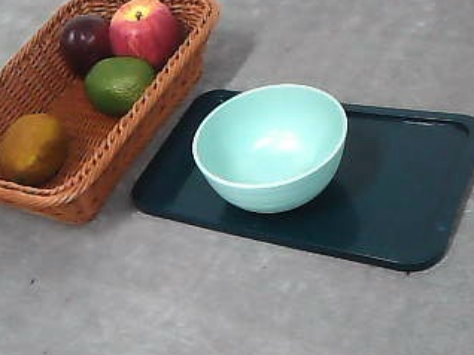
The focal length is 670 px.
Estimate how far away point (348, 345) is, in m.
0.454
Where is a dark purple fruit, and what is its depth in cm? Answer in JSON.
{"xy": [84, 44], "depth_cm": 68.0}
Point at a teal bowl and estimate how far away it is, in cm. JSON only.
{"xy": [270, 145], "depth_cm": 57.0}
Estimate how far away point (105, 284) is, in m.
0.548
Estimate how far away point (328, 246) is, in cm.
50.8
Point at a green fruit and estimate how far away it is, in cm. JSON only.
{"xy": [118, 82], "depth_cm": 63.0}
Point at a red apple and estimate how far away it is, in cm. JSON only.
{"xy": [146, 29], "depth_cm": 64.4}
